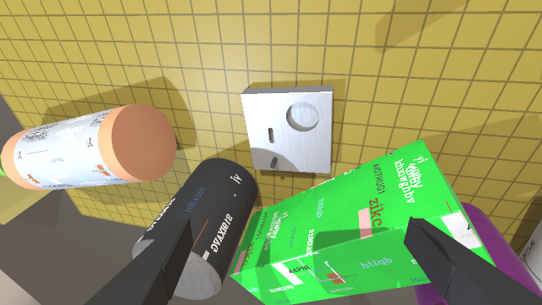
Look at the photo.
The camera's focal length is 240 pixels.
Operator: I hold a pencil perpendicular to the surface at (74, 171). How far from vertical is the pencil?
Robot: around 2 deg
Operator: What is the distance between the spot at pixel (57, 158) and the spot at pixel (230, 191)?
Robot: around 151 mm
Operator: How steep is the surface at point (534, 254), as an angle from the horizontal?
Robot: around 86 deg
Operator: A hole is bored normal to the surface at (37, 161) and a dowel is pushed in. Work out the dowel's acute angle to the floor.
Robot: around 68 deg
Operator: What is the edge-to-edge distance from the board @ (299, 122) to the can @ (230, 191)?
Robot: around 15 mm
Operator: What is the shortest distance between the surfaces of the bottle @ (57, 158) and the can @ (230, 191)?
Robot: around 19 mm
